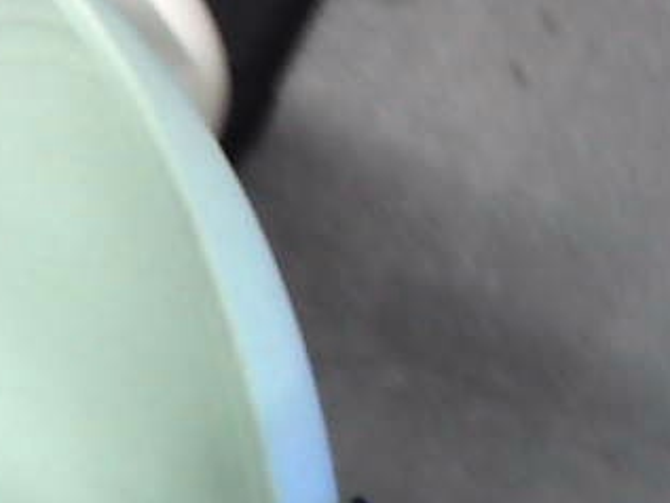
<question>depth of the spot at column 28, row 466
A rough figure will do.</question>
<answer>19 centimetres</answer>
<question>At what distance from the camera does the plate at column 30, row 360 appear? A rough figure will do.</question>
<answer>19 centimetres</answer>
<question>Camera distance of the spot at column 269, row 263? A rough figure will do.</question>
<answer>11 centimetres</answer>
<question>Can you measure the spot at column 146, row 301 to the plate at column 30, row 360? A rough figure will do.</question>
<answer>4 centimetres</answer>
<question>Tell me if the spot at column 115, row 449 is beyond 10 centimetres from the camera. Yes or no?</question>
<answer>yes</answer>
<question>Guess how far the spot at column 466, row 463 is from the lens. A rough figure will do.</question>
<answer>35 centimetres</answer>
